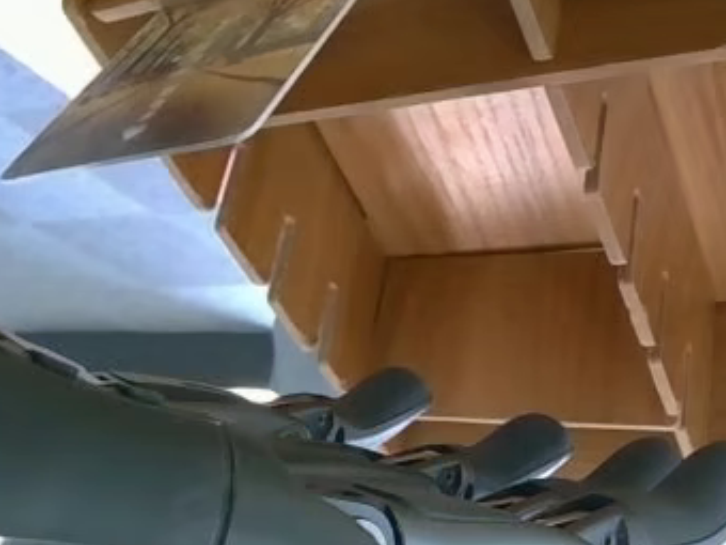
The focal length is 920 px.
[request] Checking: how far is the surface at (7, 16) from my camera right now, in cm? Answer in JSON.
[reply] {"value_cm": 33.3}
[request] Checking: how far is the surface at (528, 357) from my camera right now, in cm? Answer in JSON.
[reply] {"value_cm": 24.4}
[request] Checking: how far is the surface at (645, 101) from my camera right now, in cm? Answer in JSON.
[reply] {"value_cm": 20.1}
[request] Checking: how far is the surface at (116, 304) from my camera right now, in cm? Answer in JSON.
[reply] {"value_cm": 351.2}
[request] Checking: how far is the surface at (586, 372) from my camera right now, in cm? Answer in JSON.
[reply] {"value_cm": 23.2}
[request] Checking: how far is the surface at (154, 82) from my camera right now, in cm? Answer in JSON.
[reply] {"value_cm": 15.8}
[request] Can you estimate how far the surface at (154, 82) is from the surface at (528, 357), in cm? Answer in JSON.
[reply] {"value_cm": 12.8}
